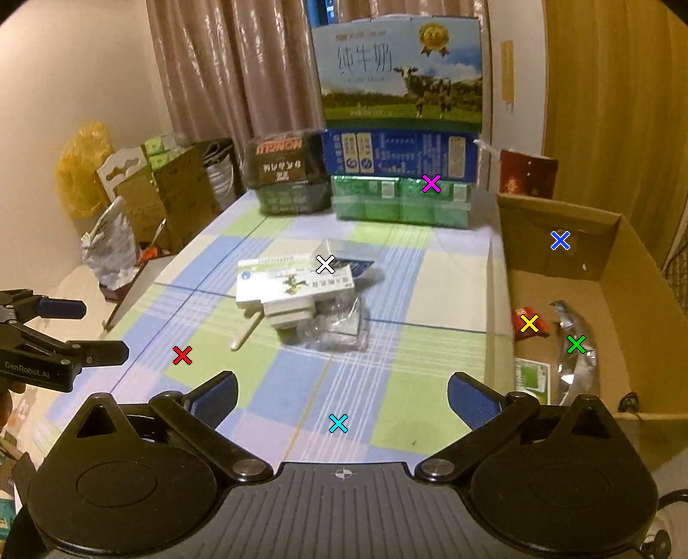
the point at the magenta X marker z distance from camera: 531 mm.
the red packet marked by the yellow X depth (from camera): 356 mm.
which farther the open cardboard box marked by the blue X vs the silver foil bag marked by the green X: The open cardboard box.
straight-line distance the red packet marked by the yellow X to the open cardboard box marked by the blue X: 153 mm.
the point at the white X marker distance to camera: 438 mm.
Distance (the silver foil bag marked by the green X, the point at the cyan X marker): 271 mm.
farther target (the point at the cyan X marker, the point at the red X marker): The point at the red X marker.
